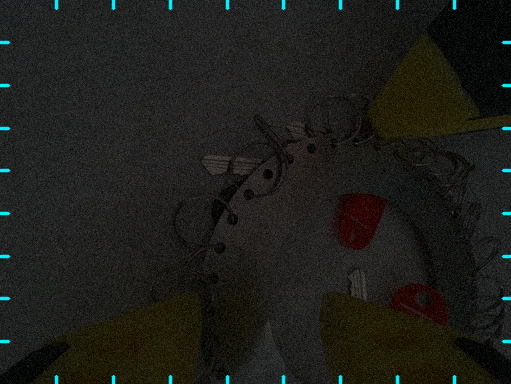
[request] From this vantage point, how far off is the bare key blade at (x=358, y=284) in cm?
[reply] roughly 14.2 cm
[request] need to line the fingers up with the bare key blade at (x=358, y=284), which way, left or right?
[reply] right
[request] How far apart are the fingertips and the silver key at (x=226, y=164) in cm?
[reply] roughly 5.8 cm
